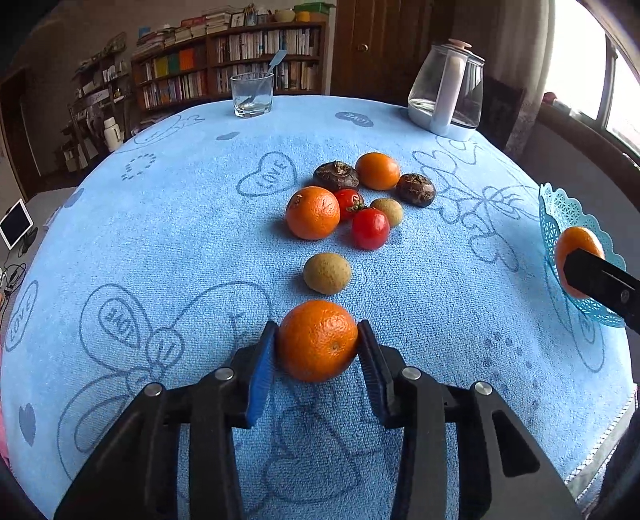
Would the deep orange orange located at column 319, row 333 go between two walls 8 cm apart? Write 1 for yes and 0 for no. 1
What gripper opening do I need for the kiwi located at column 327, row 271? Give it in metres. 0.027 m
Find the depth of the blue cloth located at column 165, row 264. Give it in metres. 0.153 m
